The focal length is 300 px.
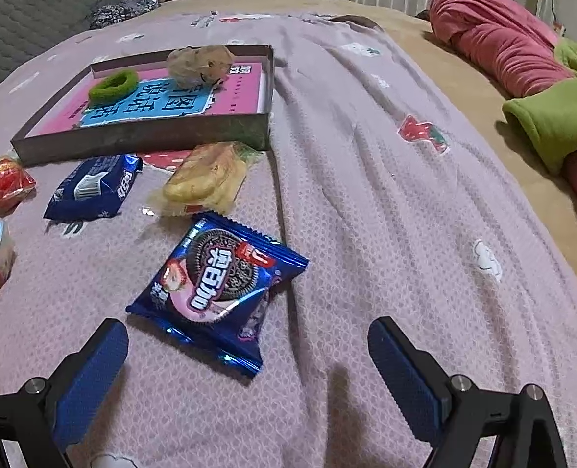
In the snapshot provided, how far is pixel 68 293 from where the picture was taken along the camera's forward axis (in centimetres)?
14.2

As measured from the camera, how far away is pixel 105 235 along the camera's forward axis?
6.86 inches

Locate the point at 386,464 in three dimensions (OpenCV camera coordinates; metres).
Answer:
(0.049, 0.103, 0.101)

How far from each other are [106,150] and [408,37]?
0.82m

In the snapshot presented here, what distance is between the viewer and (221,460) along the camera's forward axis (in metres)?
0.10

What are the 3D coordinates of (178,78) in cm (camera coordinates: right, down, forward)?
(-13.0, -19.3, 31.6)

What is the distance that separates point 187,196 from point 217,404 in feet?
0.36

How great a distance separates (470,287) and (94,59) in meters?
0.68

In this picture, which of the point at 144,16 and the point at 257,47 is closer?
the point at 257,47

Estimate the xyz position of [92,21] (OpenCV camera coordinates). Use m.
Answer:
(-0.786, -0.914, 0.822)

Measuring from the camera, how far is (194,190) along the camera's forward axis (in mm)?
163

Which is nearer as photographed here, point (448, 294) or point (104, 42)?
point (448, 294)

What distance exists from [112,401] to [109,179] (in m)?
0.15

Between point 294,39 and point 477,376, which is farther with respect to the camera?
point 294,39

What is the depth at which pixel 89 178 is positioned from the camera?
0.606 feet

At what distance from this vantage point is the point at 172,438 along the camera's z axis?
10.2 cm

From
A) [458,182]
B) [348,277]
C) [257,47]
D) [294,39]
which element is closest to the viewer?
[348,277]

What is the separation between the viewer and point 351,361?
13.4 cm

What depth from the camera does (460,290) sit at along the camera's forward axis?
0.527ft

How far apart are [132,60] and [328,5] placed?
3.230ft

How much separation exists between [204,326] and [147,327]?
3.9cm

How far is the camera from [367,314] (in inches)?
5.91

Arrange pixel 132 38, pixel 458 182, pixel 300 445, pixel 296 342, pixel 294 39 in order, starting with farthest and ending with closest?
pixel 132 38 → pixel 294 39 → pixel 458 182 → pixel 296 342 → pixel 300 445
